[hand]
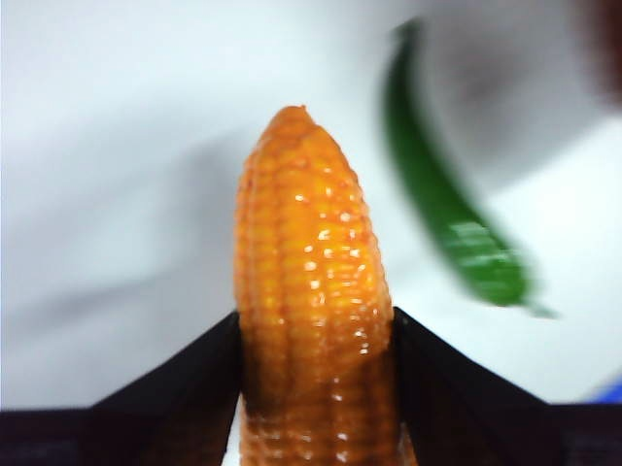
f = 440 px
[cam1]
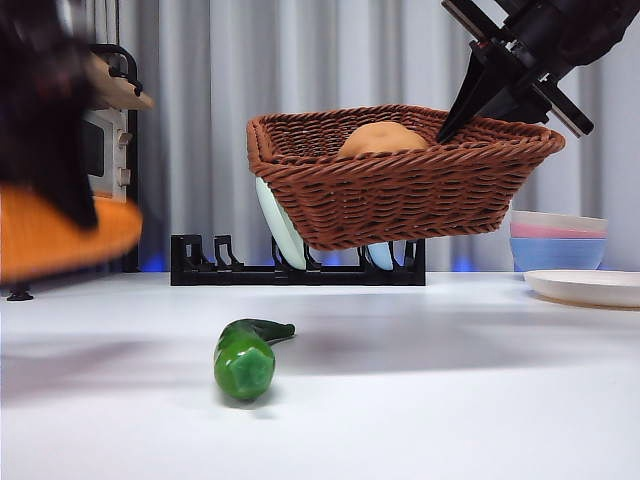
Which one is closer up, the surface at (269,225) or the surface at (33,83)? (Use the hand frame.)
surface at (269,225)
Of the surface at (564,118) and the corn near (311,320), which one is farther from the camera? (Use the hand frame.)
surface at (564,118)
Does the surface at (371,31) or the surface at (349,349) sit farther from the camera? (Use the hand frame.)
surface at (371,31)
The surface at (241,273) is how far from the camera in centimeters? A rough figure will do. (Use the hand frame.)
12
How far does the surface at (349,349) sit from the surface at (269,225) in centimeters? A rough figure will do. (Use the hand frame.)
4
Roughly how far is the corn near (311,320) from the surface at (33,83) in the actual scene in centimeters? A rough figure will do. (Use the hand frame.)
18
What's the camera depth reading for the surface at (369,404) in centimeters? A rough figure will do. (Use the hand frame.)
10
